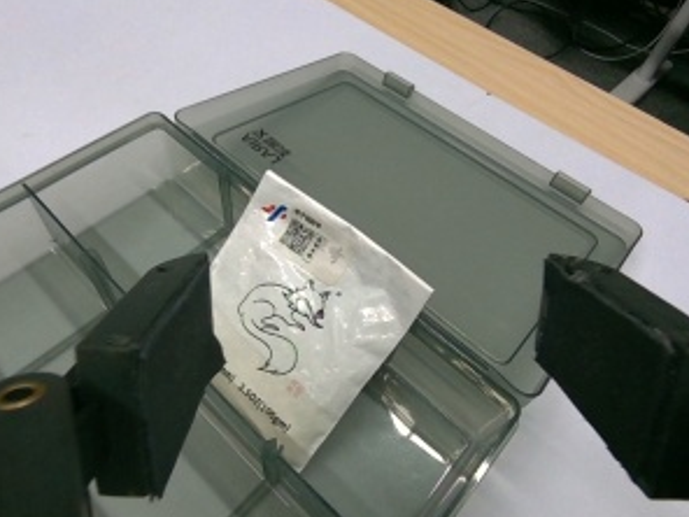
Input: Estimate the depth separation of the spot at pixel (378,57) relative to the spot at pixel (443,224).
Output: 83 mm.
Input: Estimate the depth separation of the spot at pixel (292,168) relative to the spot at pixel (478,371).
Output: 81 mm.
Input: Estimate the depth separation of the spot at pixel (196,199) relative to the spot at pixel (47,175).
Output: 50 mm.
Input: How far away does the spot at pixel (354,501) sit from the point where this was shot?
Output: 179 mm.
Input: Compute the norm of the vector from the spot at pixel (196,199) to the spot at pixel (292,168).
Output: 50 mm.
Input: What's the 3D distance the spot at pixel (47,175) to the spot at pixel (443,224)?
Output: 177 mm.
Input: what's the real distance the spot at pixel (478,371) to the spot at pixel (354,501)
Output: 64 mm.
